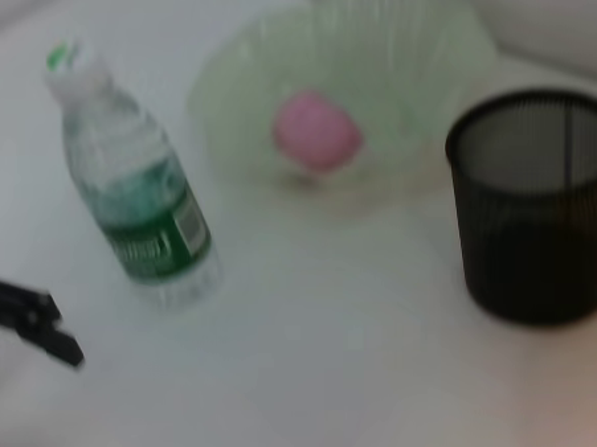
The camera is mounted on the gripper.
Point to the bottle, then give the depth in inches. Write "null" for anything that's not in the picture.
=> (133, 185), 17.0 inches
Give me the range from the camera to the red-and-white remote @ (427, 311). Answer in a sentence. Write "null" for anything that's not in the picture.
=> null
